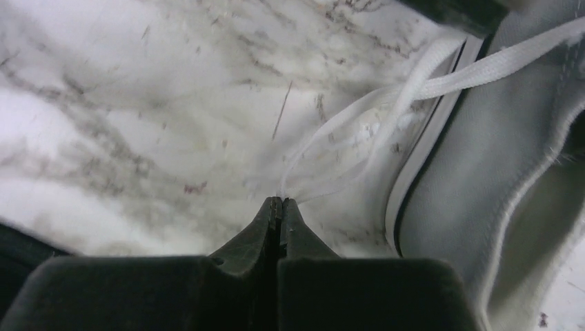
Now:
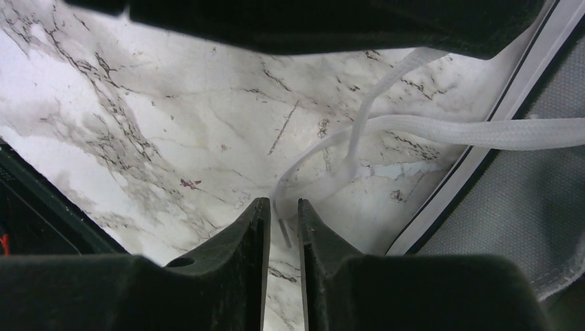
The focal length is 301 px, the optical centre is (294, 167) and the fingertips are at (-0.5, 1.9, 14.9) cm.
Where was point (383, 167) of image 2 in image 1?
[379, 126]
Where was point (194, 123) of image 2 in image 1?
[189, 127]
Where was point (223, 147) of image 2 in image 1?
[224, 143]
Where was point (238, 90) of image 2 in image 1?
[230, 84]
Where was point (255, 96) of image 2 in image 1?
[249, 87]
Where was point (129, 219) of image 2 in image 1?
[133, 243]
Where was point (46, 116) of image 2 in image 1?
[9, 157]
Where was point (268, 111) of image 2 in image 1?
[263, 98]
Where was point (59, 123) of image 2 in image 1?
[28, 160]
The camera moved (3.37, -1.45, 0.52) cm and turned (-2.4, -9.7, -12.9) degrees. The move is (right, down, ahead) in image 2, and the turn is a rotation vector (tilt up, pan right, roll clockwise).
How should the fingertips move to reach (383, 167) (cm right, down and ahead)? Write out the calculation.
Same point in image 1: (379, 126)
Lens distortion: small
With the camera's turn undone = (379, 126) rotated by (2.4, 9.7, 12.9) degrees = (447, 137)
Shift in x = 447 − 383 = 64 px
Pixels from centre = 447 − 294 = 153 px
Depth = (focal length × move right − pixels from centre × move ahead) / shift = (301 × 3.37 − 153 × 0.52) / 64 = (1014.37 − 79.56) / 64 = 934.81 / 64 = 14.6 cm
Right of the camera = (x − centre x) × depth / focal length = (383 − 294) × 14.6 / 301 = 4.3 cm
Down from the camera = (y − centre y) × depth / focal length = (167 − 167) × 14.6 / 301 = 0.0 cm
From the fingertips = (right, down, depth) − fingertips = (4.3, 0.0, 14.6) − (-0.5, 1.9, 14.9) = (4.8, -1.9, -0.3) cm
Between the fingers? maybe
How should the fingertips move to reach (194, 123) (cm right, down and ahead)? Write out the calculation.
Same point in image 1: (189, 127)
Lens distortion: small
With the camera's turn undone = (189, 127) rotated by (2.4, 9.7, 12.9) degrees = (255, 100)
Shift in x = 255 − 194 = 61 px
Pixels from centre = 255 − 294 = -39 px
Depth = (focal length × move right − pixels from centre × move ahead) / shift = (301 × 3.37 − (-39) × 0.52) / 61 = (1014.37 − (-20.28)) / 61 = 1034.65 / 61 = 17.0 cm
Right of the camera = (x − centre x) × depth / focal length = (194 − 294) × 17.0 / 301 = -5.6 cm
Down from the camera = (y − centre y) × depth / focal length = (123 − 167) × 17.0 / 301 = -2.5 cm
From the fingertips = (right, down, depth) − fingertips = (-5.6, -2.5, 17.0) − (-0.5, 1.9, 14.9) = (-5.1, -4.4, 2.1) cm
Between the fingers? no
